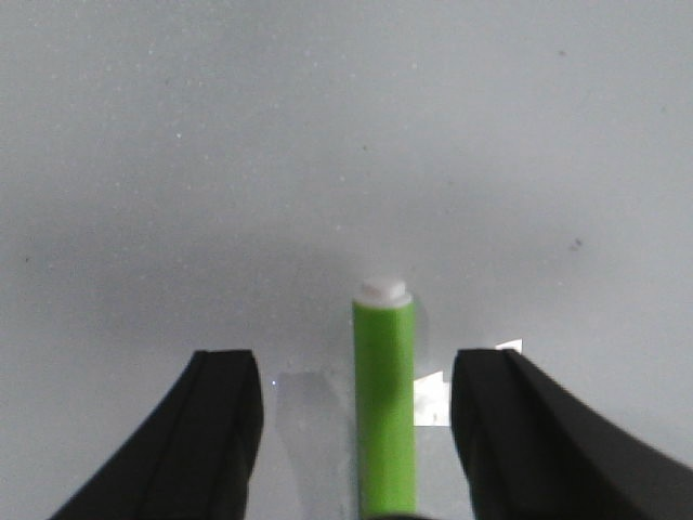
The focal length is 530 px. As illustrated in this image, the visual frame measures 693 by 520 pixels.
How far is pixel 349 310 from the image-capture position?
0.15 m

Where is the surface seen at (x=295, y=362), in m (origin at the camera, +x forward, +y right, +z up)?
(0.151, -0.014, -0.032)

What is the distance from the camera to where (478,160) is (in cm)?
14.1

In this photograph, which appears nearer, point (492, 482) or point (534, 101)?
point (492, 482)

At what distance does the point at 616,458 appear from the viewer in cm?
7.2

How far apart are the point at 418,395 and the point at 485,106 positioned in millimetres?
81

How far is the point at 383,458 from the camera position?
0.15 m

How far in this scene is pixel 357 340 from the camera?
0.478ft

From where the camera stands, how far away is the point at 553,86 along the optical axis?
5.42 inches

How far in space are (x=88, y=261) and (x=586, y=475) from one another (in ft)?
0.43

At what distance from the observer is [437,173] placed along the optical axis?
0.14 meters

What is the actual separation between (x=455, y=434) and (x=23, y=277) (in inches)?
4.82

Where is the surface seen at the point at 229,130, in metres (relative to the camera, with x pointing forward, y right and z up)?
(0.141, -0.030, 0.031)

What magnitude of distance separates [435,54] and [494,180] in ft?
0.12

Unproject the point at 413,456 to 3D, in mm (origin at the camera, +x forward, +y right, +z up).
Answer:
(150, 20, -58)

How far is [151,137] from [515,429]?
0.11 metres

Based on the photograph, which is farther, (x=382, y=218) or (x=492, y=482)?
(x=382, y=218)

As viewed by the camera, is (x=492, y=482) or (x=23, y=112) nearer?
(x=492, y=482)

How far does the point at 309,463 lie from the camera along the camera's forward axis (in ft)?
0.51

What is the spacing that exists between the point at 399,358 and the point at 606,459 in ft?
0.24

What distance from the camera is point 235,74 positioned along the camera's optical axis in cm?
13.9
